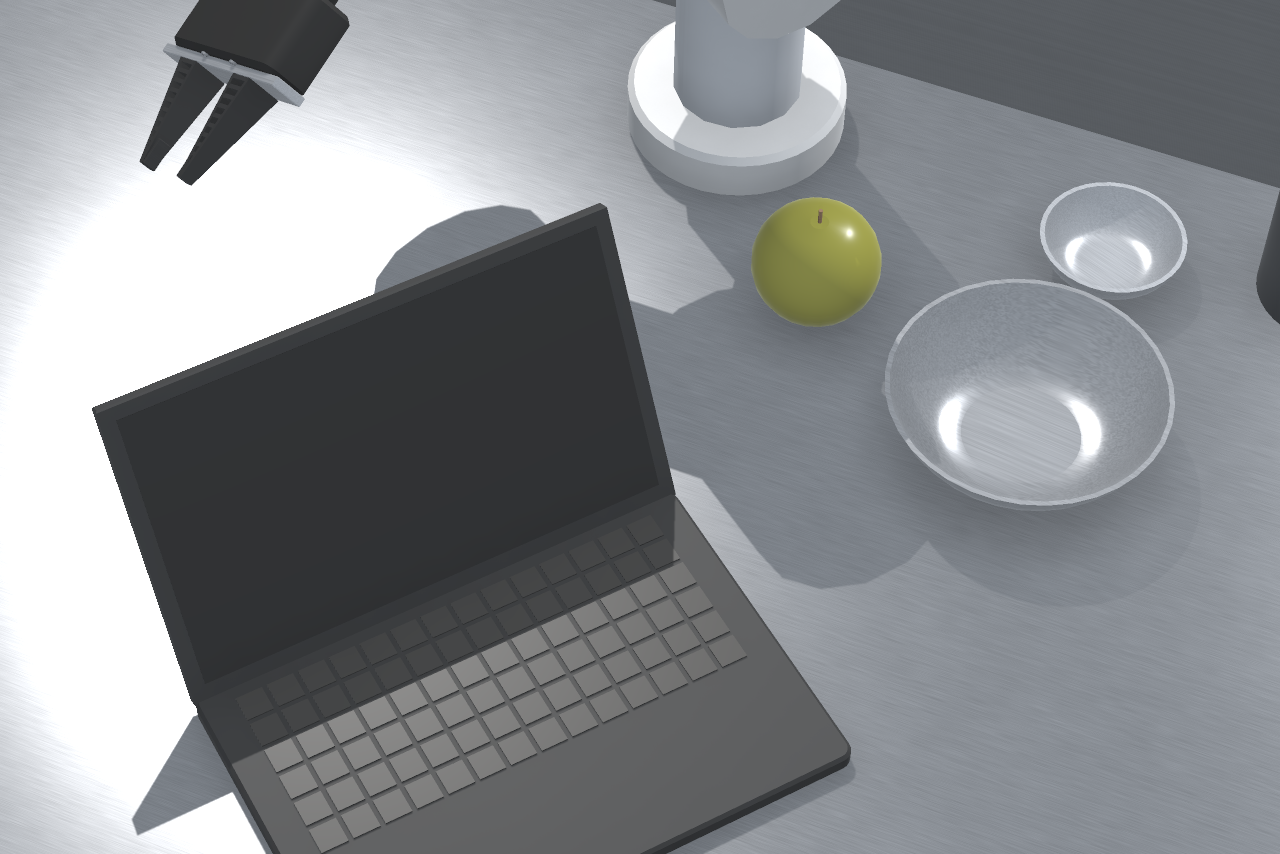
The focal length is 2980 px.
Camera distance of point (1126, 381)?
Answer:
roughly 178 cm
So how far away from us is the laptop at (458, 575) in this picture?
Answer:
roughly 170 cm
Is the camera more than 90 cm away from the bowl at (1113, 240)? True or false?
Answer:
true
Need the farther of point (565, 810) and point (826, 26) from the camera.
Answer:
point (826, 26)
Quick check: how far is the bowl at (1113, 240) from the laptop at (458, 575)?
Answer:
roughly 48 cm
